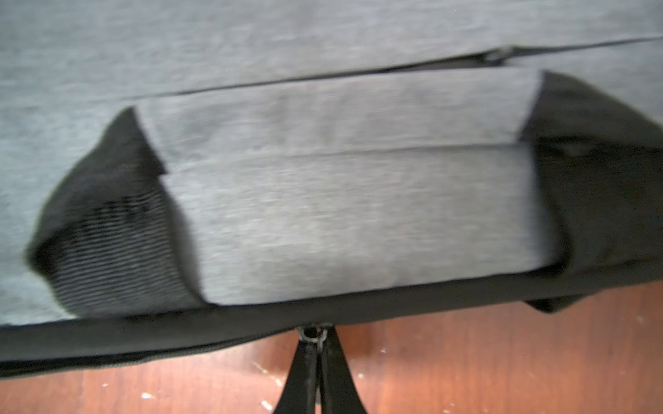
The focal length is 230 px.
1. What's the distance from my viewpoint to pixel (49, 104)? Report lengths in centimetres.
7.1 cm
2. I want to know how far pixel (237, 144) is from the camera. Report lengths in centimetres.
7.0 cm
3. depth of pixel (481, 47)
Report lengths in centimetres.
7.0 cm
4. In terms of depth, which comes first from the camera: pixel (585, 26) or pixel (137, 371)?
pixel (585, 26)
5. Depth of pixel (380, 139) from the viewer? Report lengths in centimetres.
7.1 cm
